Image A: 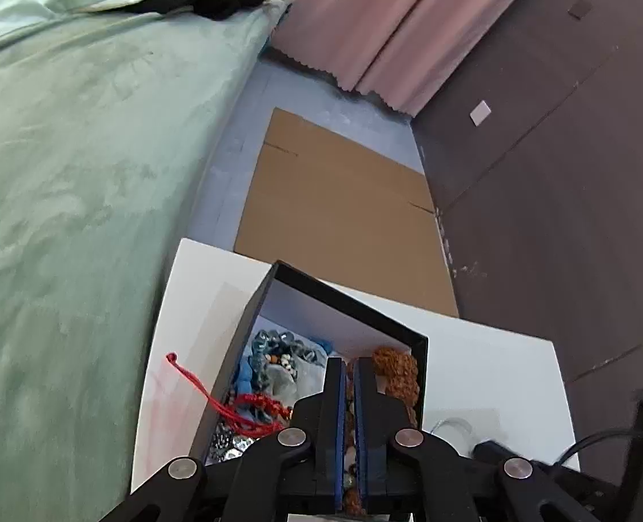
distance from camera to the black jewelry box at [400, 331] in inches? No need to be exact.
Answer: 8 in
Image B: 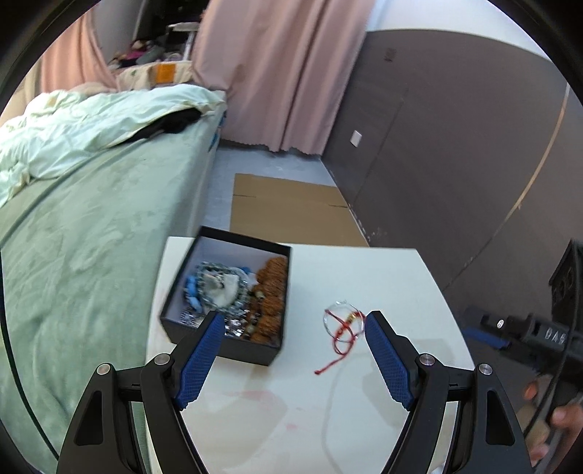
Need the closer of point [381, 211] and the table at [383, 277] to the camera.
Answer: The table at [383, 277]
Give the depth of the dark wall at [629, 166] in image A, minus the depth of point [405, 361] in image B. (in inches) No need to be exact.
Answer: 20 in
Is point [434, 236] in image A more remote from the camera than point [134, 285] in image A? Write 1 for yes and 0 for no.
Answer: 1
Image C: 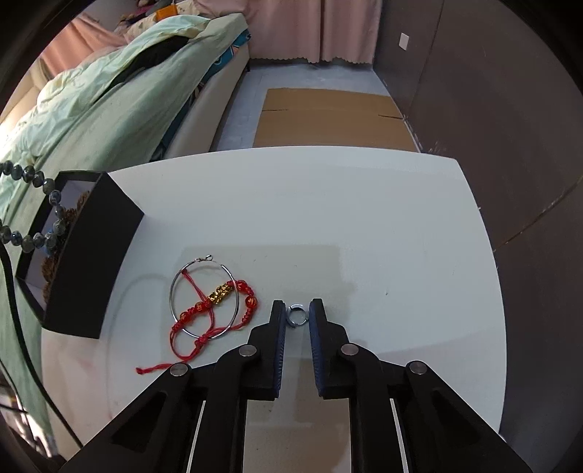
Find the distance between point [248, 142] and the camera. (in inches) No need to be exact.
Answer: 31 in
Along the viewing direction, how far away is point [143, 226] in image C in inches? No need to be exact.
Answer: 6 in
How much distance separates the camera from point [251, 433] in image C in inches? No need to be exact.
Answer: 4 in
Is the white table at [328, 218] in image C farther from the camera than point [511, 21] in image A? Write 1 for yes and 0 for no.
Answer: 0
